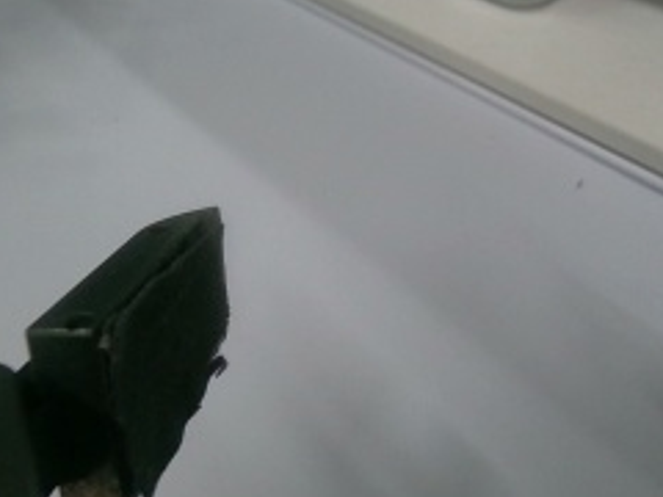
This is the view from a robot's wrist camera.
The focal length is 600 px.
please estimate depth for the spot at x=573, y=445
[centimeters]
roughly 13.8 centimeters
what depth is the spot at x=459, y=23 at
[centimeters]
roughly 23.9 centimeters
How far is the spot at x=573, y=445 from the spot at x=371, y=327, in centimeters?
roughly 6.0 centimeters
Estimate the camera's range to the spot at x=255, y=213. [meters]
roughly 0.205 meters
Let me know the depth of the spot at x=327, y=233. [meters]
roughly 0.194 meters
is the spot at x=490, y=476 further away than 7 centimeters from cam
yes
